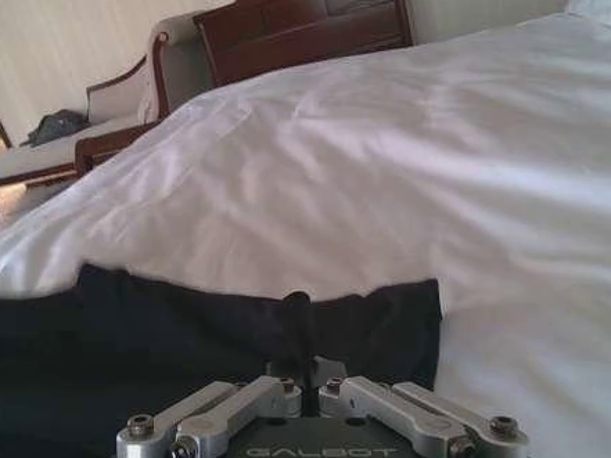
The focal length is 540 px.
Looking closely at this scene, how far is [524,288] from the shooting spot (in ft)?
1.261

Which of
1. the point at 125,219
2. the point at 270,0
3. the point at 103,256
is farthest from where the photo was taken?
the point at 270,0

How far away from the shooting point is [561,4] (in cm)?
307.7

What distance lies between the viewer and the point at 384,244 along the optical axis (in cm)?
50.5

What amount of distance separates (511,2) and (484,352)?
10.840 feet

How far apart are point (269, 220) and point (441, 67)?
0.639 meters

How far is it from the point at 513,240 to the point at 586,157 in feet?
0.419

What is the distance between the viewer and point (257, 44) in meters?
3.088

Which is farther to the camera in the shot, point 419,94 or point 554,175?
point 419,94

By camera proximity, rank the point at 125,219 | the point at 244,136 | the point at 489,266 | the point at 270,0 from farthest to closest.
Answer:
the point at 270,0 > the point at 244,136 > the point at 125,219 > the point at 489,266

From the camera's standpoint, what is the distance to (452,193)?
1.829 ft

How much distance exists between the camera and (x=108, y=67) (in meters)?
3.839

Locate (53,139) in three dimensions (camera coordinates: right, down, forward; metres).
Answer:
(-1.774, -0.634, 3.734)

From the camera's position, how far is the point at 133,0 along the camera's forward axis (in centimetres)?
359.5

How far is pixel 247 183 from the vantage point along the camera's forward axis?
748 millimetres

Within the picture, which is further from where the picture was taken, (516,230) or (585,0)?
(585,0)

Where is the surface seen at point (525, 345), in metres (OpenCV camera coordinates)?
(0.131, 0.069, 0.326)

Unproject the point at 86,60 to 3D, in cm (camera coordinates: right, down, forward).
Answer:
(-157.5, -121.8, 384.6)

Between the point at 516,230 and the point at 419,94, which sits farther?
the point at 419,94

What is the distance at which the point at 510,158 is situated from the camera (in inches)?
21.85

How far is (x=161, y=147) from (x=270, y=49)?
2.107 metres

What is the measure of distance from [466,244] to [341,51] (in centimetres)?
272.2

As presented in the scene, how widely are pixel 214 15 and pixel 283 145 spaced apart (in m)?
2.487
